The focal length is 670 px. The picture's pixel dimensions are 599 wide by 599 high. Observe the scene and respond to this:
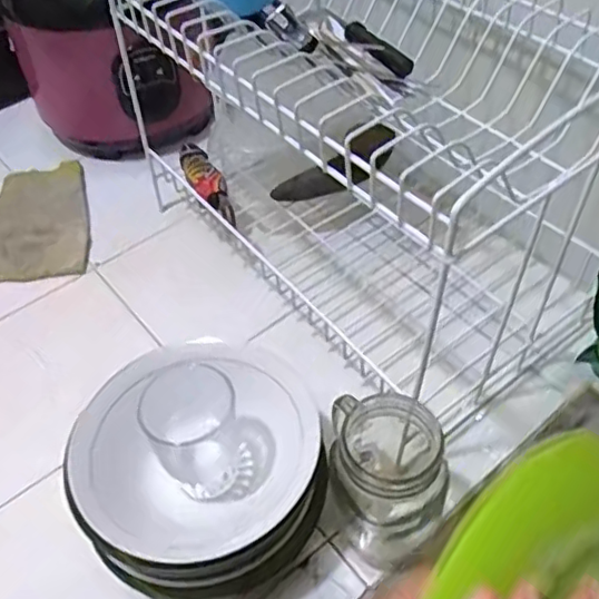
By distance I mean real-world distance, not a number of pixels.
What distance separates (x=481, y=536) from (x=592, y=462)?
0.09 meters

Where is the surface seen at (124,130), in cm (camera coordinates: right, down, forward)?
(-23.7, -22.8, 88.5)

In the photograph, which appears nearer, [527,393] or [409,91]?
[409,91]

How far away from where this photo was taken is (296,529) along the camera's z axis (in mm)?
485

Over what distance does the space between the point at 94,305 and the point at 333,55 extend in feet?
1.24

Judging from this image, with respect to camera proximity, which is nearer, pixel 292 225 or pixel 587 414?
pixel 587 414

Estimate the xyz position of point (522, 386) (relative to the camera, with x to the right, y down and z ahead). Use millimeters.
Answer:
(205, 80, 626)

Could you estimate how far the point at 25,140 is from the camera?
3.293 feet

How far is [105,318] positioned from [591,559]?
53.7cm

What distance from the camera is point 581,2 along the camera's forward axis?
52.6cm

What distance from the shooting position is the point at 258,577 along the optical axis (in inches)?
18.74

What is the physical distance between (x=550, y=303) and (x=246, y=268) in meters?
0.31

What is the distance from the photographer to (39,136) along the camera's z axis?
1003mm

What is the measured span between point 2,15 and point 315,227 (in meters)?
0.50

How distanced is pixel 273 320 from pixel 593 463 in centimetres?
37.3

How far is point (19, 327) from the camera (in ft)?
2.33

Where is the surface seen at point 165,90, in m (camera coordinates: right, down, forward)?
(-0.164, -0.255, 0.798)

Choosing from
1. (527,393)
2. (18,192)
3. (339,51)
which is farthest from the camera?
(18,192)

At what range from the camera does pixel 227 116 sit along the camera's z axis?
28.81 inches

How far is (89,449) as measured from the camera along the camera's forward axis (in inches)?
19.69

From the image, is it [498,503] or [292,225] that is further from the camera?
[292,225]

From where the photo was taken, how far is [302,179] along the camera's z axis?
0.70 metres

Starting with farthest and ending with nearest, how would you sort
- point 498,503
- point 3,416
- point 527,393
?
1. point 3,416
2. point 527,393
3. point 498,503
